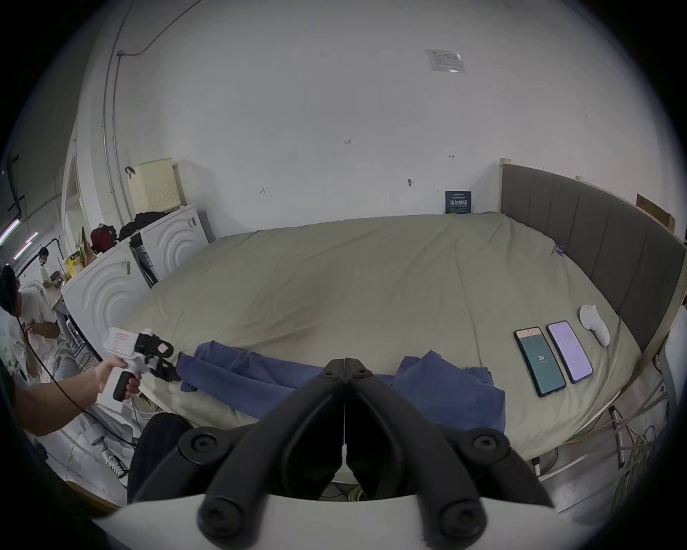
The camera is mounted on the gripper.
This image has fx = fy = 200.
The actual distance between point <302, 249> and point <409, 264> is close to 0.470 m.
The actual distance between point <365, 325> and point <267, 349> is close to 0.230 m.
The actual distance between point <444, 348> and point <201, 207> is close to 1.934 m.
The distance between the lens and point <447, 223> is 0.879 m.
